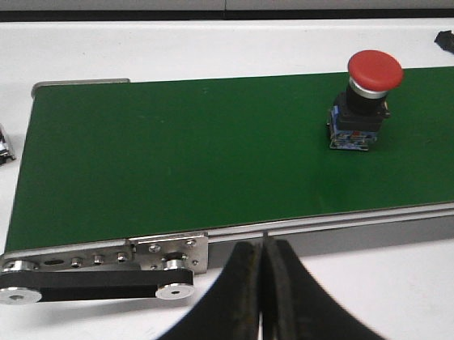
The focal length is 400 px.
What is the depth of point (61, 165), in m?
0.295
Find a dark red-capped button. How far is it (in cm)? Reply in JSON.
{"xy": [375, 69], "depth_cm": 27.1}
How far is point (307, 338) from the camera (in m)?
0.068
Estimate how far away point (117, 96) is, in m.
0.339
